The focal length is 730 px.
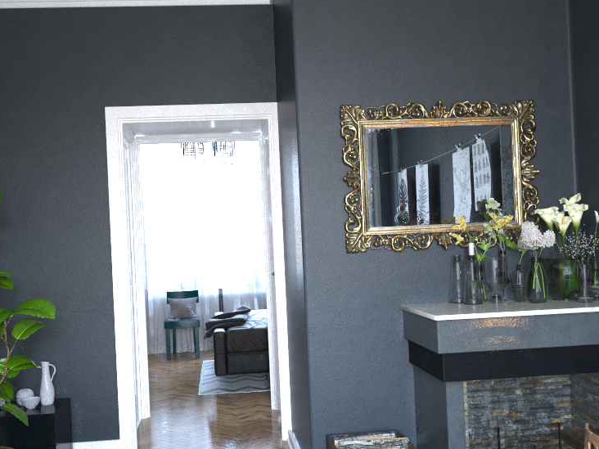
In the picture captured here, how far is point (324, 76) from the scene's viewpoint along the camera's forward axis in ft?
12.5

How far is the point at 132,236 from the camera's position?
221 inches

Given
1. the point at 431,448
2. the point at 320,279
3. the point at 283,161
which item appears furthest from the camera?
the point at 283,161

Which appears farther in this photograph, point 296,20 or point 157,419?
point 157,419

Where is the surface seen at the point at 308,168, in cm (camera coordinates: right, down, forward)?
(4, -29, 379)

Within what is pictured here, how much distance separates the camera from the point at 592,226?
381 cm

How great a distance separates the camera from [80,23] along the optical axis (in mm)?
4805

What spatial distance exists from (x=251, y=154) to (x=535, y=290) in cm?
625

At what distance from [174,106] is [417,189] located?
6.07 ft

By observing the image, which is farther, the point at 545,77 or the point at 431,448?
the point at 545,77

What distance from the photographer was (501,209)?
3.82 metres

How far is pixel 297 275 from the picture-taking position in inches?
160

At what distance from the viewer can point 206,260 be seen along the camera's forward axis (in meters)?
9.33

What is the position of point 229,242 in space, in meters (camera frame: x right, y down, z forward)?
(-0.90, 0.23, 9.35)

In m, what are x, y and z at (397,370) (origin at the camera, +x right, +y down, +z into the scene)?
(0.51, 0.77, 3.81)

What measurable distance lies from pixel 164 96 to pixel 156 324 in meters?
4.95

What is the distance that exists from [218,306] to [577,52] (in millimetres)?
6337

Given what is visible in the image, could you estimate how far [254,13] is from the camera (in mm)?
4935

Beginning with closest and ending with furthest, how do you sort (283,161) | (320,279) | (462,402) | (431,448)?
(462,402), (431,448), (320,279), (283,161)

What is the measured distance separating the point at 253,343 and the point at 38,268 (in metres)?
2.49

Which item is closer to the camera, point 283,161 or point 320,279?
point 320,279

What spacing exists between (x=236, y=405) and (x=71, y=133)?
8.61 feet

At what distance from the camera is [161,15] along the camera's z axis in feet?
16.0
